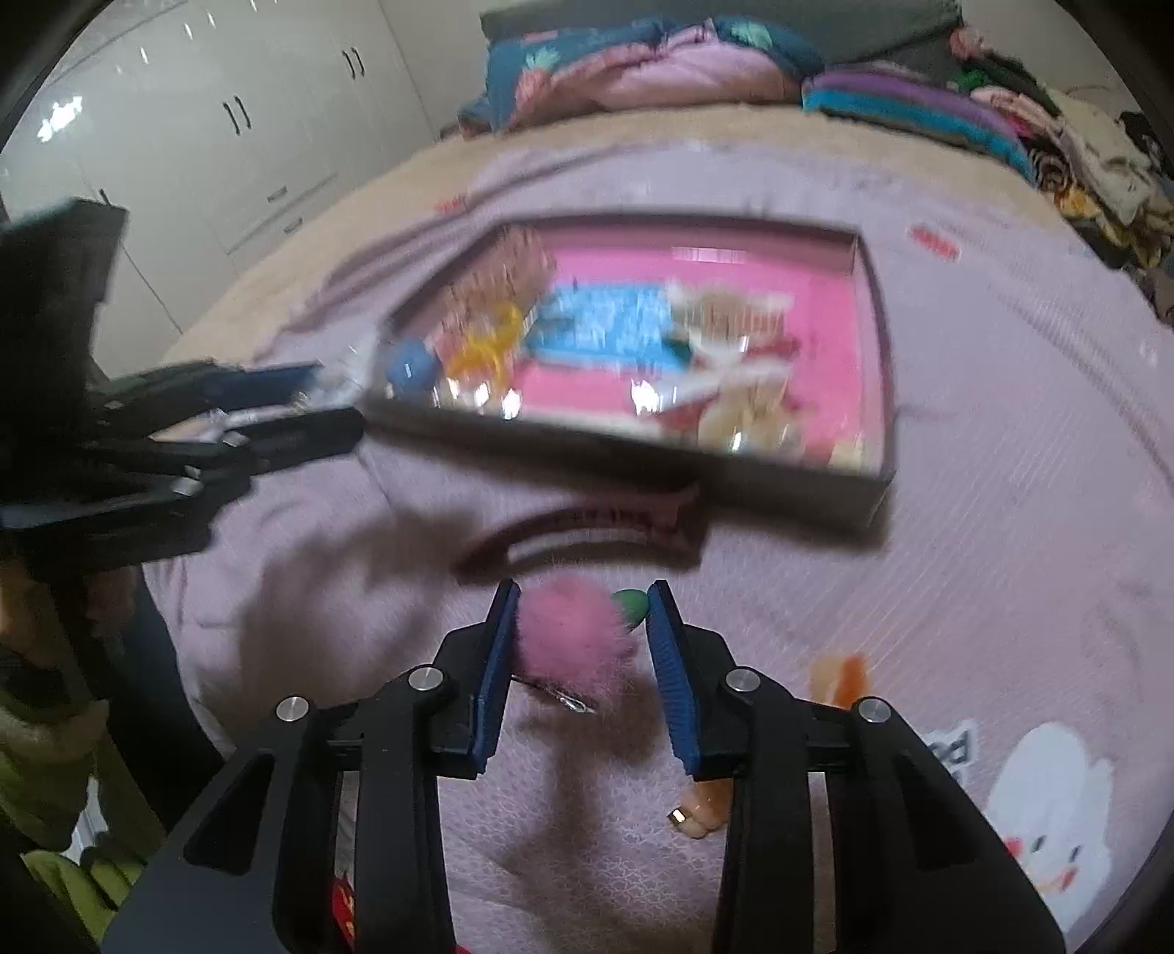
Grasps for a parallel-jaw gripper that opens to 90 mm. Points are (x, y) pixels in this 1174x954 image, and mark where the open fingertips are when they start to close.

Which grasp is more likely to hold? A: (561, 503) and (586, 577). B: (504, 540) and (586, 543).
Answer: A

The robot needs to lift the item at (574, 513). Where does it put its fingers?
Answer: [[532, 506], [581, 581]]

